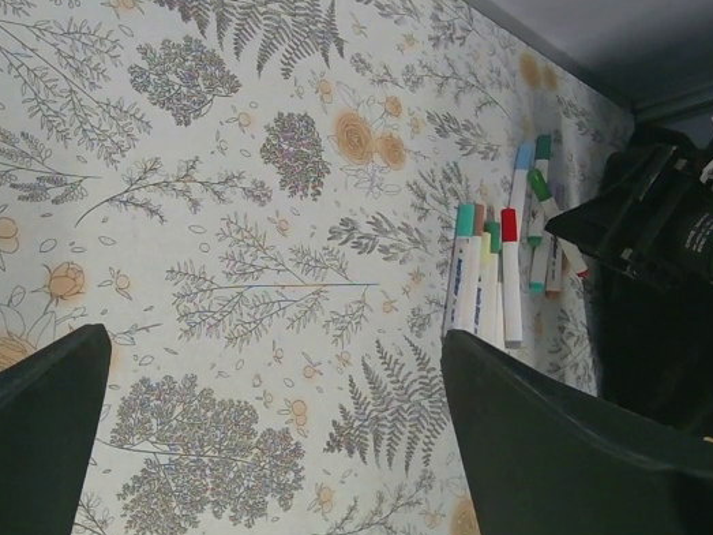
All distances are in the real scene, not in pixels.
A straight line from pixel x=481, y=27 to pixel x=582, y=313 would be 30.9 cm long.
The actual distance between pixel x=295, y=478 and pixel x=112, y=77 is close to 26.1 cm.
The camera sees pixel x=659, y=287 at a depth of 52.7 cm.
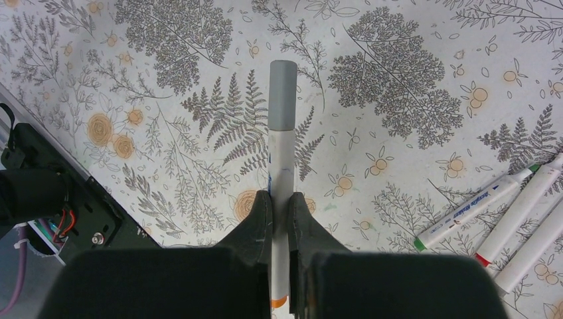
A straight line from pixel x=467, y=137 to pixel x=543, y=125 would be 5.3 cm long.
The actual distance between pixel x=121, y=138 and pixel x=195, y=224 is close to 13.6 cm.
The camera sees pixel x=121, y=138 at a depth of 33.6 cm.
